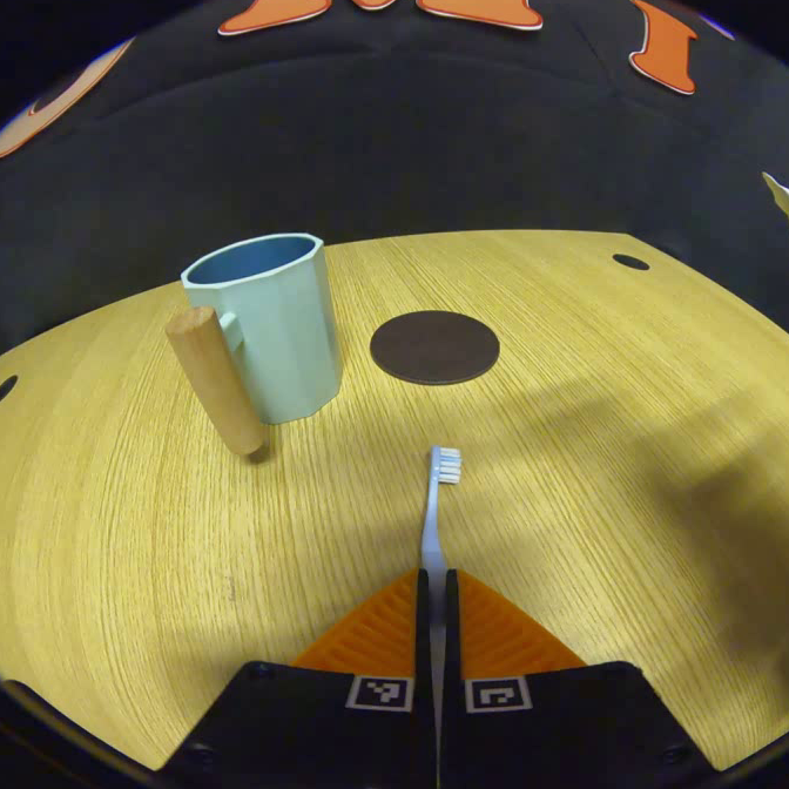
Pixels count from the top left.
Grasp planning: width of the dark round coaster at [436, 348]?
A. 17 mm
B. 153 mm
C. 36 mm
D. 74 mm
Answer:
D
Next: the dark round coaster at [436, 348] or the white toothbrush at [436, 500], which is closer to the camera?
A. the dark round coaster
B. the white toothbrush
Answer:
B
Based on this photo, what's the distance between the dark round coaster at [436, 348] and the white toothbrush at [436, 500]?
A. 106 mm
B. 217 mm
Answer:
A
